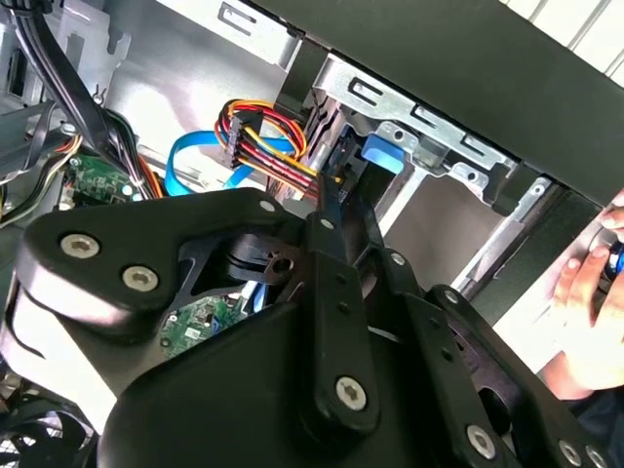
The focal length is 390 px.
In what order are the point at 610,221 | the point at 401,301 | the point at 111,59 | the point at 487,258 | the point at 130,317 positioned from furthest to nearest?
the point at 610,221
the point at 111,59
the point at 487,258
the point at 401,301
the point at 130,317

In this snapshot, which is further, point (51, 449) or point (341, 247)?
point (51, 449)

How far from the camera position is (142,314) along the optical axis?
0.224 feet

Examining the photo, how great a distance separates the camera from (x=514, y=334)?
0.411 meters

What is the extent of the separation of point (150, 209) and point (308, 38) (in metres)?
0.074

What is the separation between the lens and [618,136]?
0.135 metres

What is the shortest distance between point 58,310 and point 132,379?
0.061ft

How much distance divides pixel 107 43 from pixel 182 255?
19.1 centimetres

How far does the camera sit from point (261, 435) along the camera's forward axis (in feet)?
0.201

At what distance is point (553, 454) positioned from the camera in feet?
0.261

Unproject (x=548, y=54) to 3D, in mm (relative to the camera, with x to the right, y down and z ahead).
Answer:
(76, -56, 122)

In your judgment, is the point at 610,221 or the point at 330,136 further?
the point at 610,221

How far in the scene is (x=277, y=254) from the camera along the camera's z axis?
0.372ft

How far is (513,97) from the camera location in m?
0.128

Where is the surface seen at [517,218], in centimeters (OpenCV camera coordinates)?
(8.4, -0.5, 15.6)

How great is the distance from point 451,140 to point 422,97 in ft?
0.072

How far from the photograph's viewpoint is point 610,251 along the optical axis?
341 mm

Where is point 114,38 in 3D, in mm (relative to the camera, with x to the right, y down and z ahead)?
(-112, -110, 218)

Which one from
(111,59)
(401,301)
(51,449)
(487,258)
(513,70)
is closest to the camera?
(401,301)

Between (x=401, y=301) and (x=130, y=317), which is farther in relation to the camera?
(x=401, y=301)

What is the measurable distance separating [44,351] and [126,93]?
10.38 inches

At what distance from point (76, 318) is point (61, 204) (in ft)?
0.879

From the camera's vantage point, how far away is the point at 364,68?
126 mm
